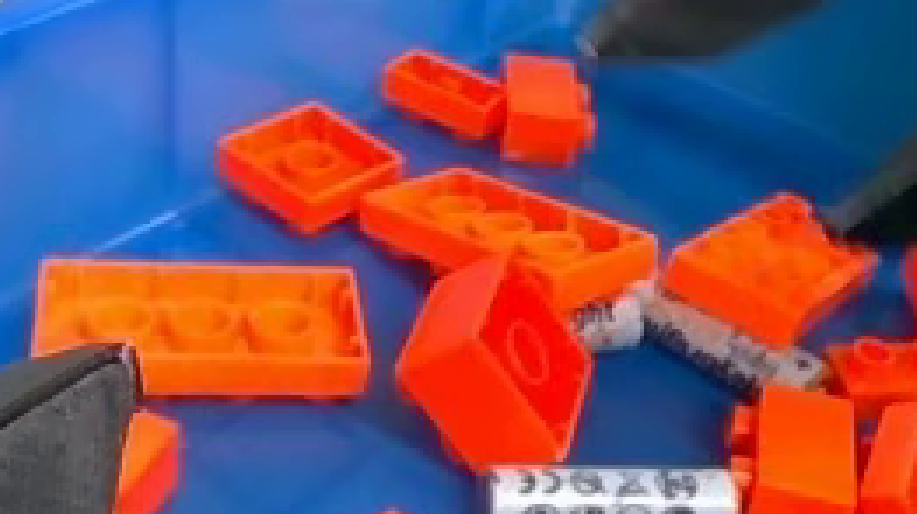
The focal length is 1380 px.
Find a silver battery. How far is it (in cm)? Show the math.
Position in the image: (537, 505)
Edges: (484, 505), (740, 505)
Apparent size = 740 - 484 = 256 px
True size ≈ 4.6 cm
Distance = focal length × true size / apparent size = 1380 × 4.6 / 256 = 24.8 cm
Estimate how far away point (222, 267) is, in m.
0.272
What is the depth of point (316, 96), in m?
0.334
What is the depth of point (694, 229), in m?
0.338
